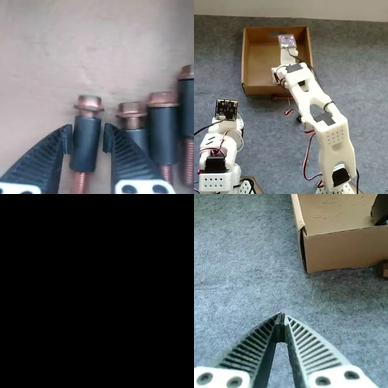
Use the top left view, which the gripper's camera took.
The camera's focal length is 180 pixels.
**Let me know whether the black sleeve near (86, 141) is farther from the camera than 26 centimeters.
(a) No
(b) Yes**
(a) No

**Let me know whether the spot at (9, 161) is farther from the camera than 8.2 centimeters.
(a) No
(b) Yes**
(b) Yes

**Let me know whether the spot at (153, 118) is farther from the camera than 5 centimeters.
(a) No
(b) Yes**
(b) Yes

